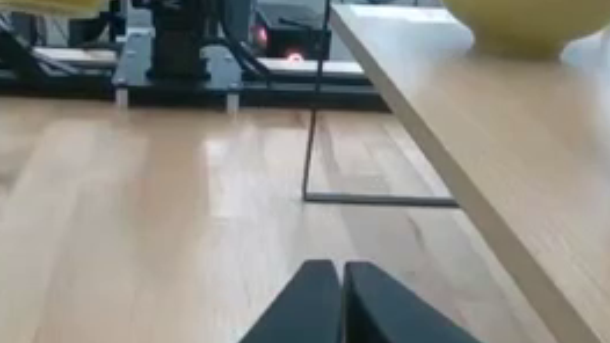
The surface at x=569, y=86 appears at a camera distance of 0.379 m.
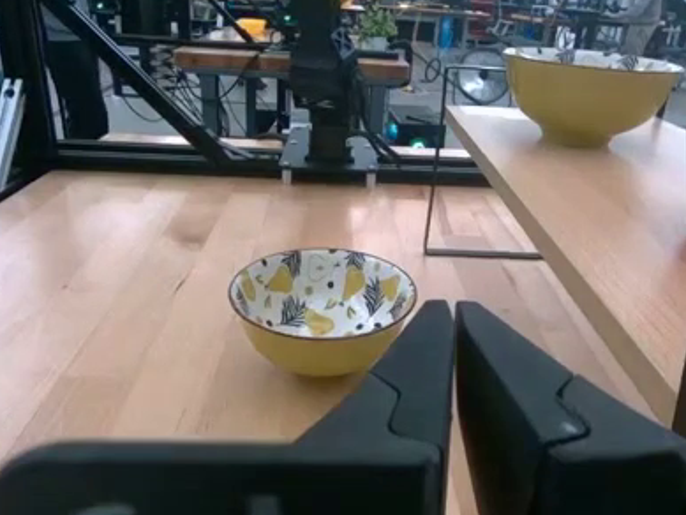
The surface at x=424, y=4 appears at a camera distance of 2.955 m.
